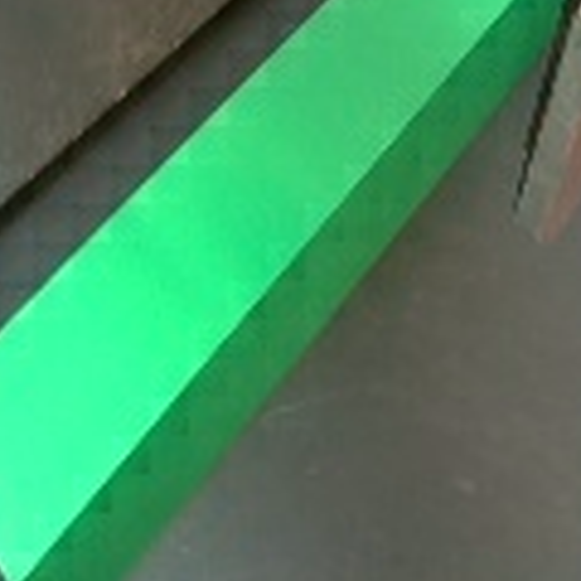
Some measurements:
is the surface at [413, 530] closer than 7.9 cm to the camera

No

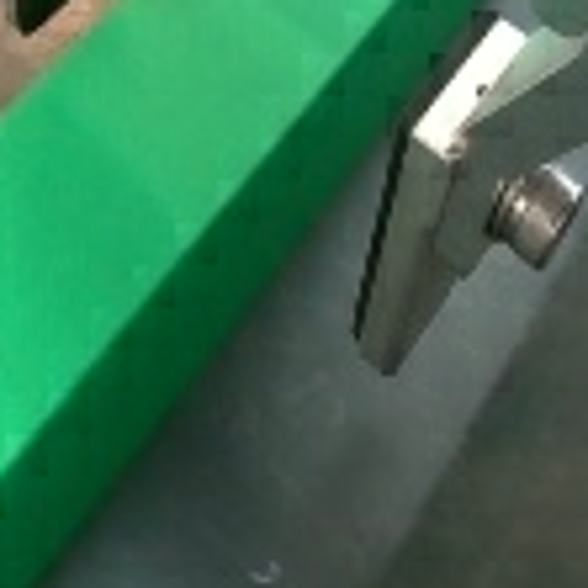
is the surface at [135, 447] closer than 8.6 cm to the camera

No

